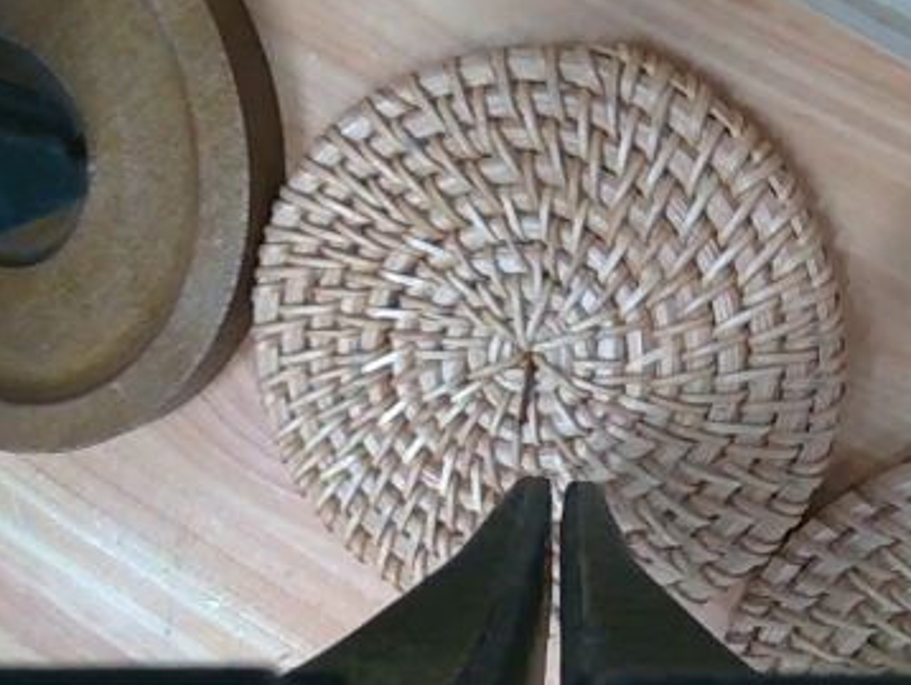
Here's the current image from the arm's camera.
The tan woven coaster seen at (545, 266) closer than 2 centimeters to the fingertips? Reply YES or NO. Answer: NO
